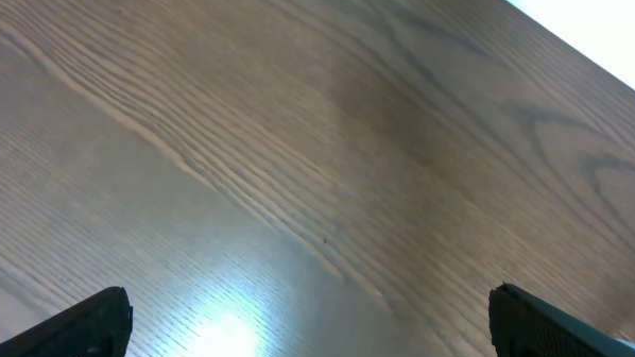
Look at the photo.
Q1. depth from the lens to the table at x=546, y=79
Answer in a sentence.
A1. Its depth is about 14.6 inches.

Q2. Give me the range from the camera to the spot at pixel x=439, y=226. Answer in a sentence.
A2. It's about 13.9 inches away.

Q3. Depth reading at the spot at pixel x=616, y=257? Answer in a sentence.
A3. It's roughly 14.0 inches from the lens.

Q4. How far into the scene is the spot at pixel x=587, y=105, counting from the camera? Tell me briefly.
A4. Depth: 14.6 inches.

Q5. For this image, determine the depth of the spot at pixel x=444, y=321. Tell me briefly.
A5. Around 13.6 inches.

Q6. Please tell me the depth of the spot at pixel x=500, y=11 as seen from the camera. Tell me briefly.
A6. Roughly 14.8 inches from the viewpoint.

